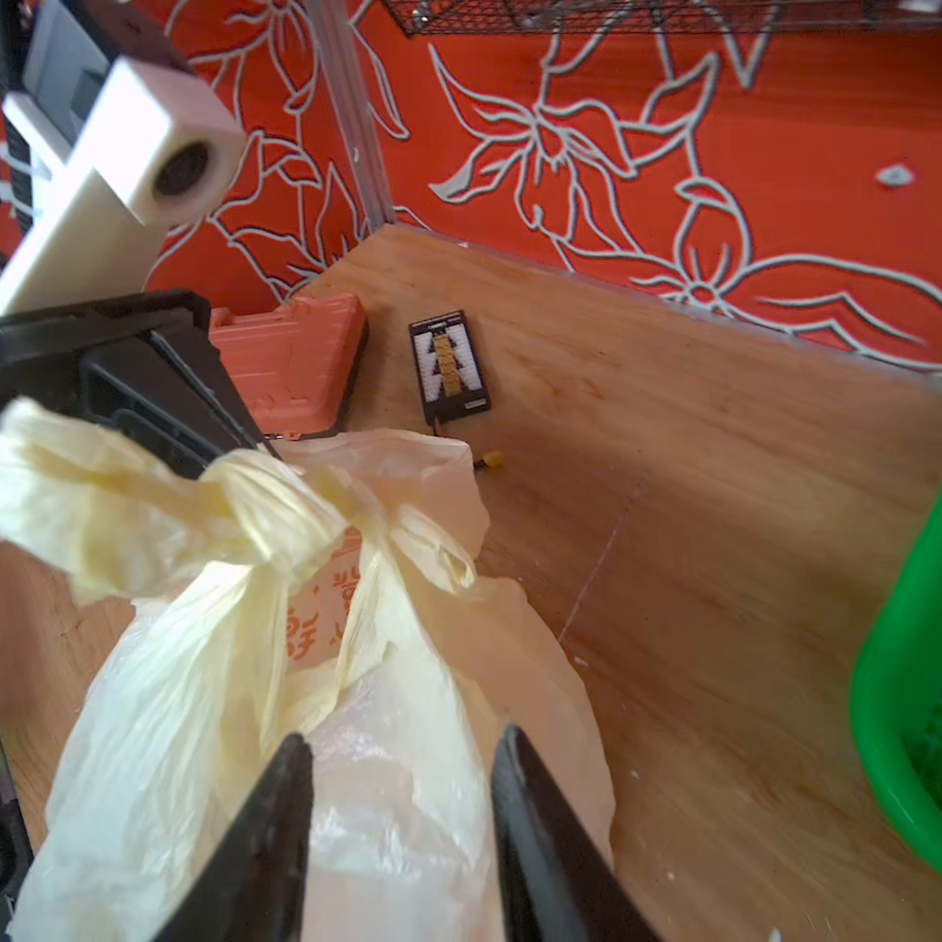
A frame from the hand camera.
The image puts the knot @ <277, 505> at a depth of 13.1 centimeters.
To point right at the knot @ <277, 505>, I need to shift 3.3 centimeters left and 2.0 centimeters up.
